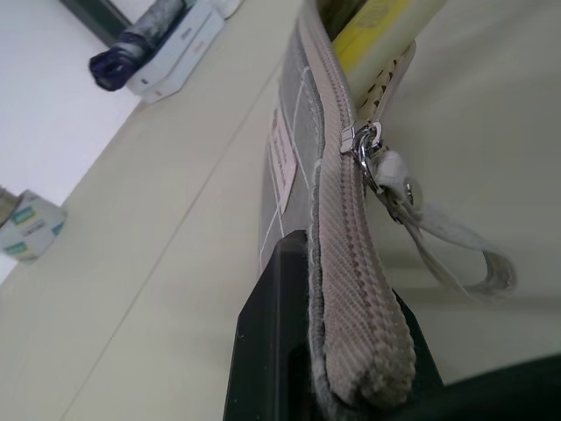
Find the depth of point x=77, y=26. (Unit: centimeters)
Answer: 82.2 cm from the camera.
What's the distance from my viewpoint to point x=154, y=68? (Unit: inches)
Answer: It's 20.0 in away.
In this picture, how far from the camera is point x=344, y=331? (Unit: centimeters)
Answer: Depth: 5.6 cm.
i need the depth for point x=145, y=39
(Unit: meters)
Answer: 0.526 m, roughly.
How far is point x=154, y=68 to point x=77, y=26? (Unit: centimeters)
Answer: It's about 49.2 cm.
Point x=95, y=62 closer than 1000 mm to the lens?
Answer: Yes
